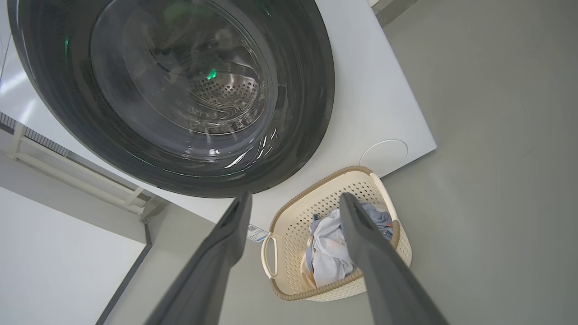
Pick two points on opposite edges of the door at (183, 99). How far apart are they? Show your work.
Actual size ≈ 45.7 cm
Edge pixels: (41, 99), (333, 99)
Size in the image = 333 - 41 = 292 px
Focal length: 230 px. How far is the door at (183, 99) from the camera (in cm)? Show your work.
Depth = focal length * actual size / size in the image = 230 * 45.7 / 292 = 36.0 cm
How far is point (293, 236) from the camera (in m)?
0.56
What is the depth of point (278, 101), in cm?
37.6
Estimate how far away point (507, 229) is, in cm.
34.2
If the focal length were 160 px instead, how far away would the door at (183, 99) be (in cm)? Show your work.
Depth = focal length * actual size / size in the image = 160 * 45.7 / 292 = 25.0 cm
